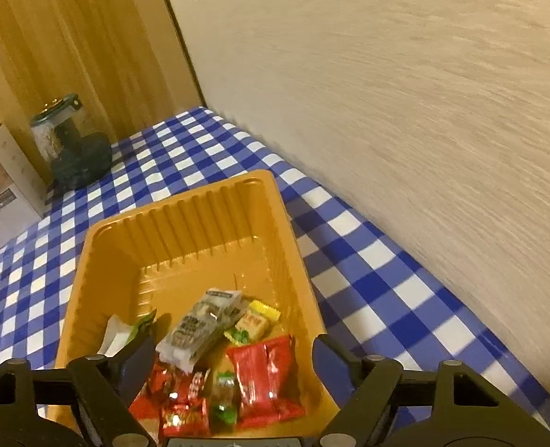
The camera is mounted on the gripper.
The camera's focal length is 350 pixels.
Checking: how far is pixel (140, 9) from my camera right now, in cm? Number only.
Answer:
57.1
Depth of the orange plastic tray located at (187, 217) from the viewer, in cm? Number only.
Answer:
37.3
please estimate depth for the grey packet located at (199, 326)
In cm, please. Number only.
Answer:
28.2
Which is the far one, pixel (89, 145) or pixel (373, 22)?
Answer:
pixel (89, 145)
Out of the yellow candy located at (252, 324) and pixel (44, 127), which one is the farther away?
Answer:
pixel (44, 127)
From the camera, how far is pixel (435, 350), in cm? Number only.
Answer:
24.8
how far away is the orange plastic tray located at (187, 217) from the grey packet located at (199, 326)
In cm, please. Number only.
Answer:
13.3
